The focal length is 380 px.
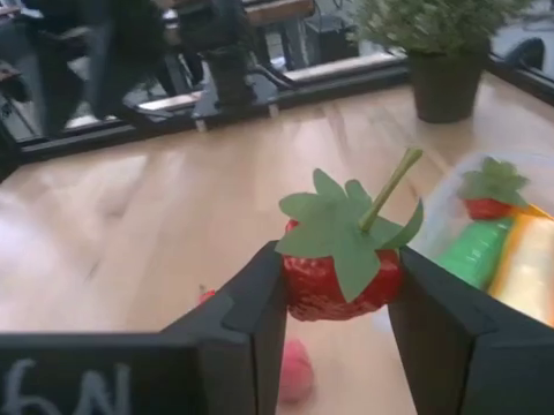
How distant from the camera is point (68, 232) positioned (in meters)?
0.404

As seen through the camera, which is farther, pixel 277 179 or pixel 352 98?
pixel 352 98

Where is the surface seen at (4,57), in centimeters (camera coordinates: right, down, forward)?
(-18.0, -10.0, 25.5)

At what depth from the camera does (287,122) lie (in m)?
0.524

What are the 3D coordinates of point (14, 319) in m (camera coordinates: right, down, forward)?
(-0.209, 0.090, 0.308)

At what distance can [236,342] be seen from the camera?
0.056 metres

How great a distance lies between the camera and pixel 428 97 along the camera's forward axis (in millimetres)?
409

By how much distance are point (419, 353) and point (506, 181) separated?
0.195 m

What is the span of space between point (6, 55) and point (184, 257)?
188 mm

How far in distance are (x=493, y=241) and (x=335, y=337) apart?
113 millimetres

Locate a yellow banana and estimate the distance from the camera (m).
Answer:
(531, 268), 0.199 m

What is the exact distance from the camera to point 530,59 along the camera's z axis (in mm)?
490

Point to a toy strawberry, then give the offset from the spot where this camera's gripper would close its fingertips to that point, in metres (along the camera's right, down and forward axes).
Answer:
(335, 274), offset (-0.003, -0.003, -0.024)

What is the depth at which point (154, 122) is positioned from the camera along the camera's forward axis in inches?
22.77

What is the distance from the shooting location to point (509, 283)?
0.200 m

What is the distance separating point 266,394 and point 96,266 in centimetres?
30.8

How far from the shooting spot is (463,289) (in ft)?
0.243

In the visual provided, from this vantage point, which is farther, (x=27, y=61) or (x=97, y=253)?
(x=97, y=253)

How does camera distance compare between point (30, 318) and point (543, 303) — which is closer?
point (543, 303)
